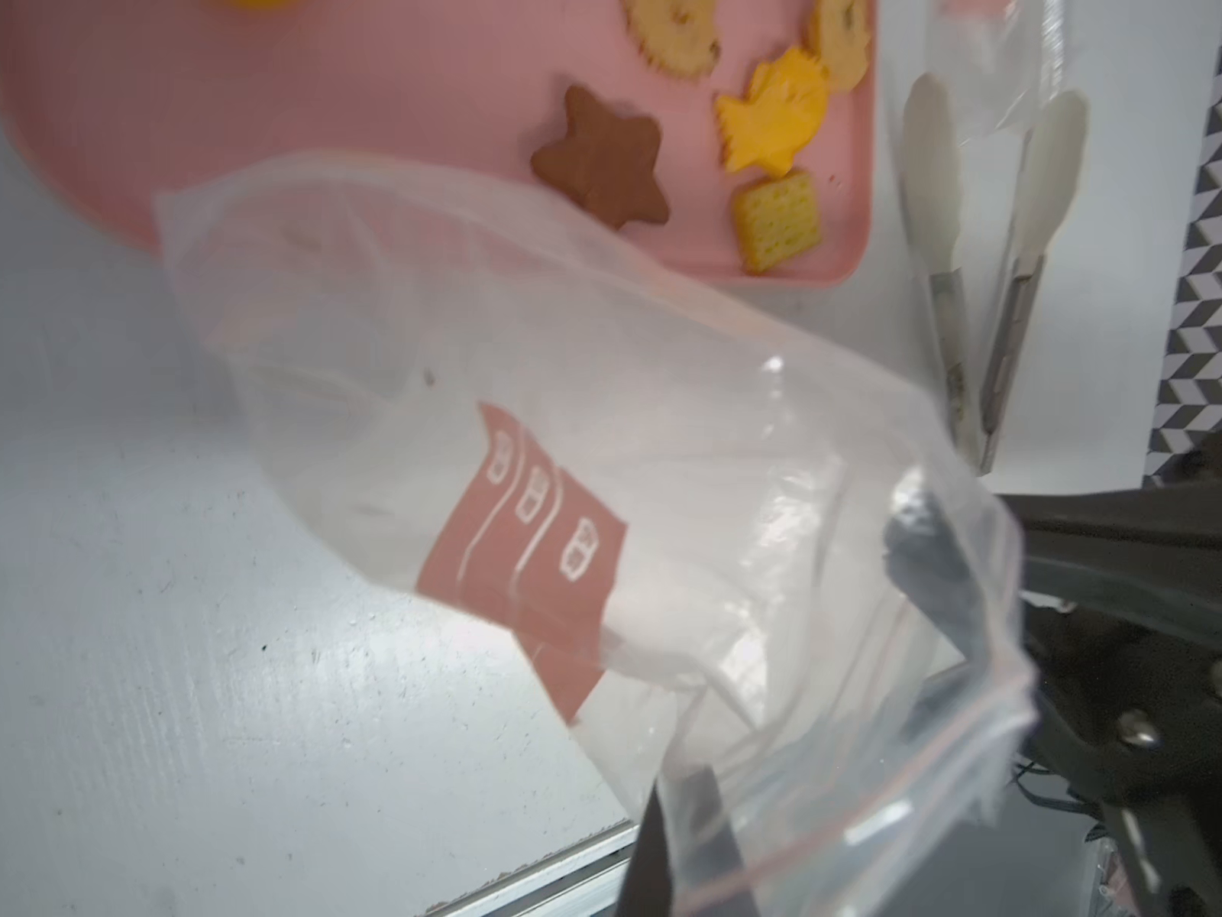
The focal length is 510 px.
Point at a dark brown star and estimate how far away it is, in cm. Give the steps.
Pixel: (596, 163)
Endpoints: (588, 211), (637, 117)
Size in the image = √((637 - 588)² + (211 - 117)²) = 106 px
Physical size ≈ 4.3 cm
Distance from the camera = focal length · physical size / size in the image = 510 · 4.3 / 106 = 20.7 cm
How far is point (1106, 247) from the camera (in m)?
0.43
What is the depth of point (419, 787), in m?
0.22
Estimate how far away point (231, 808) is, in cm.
18.6
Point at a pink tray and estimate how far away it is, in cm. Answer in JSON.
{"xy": [143, 93], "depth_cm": 14.6}
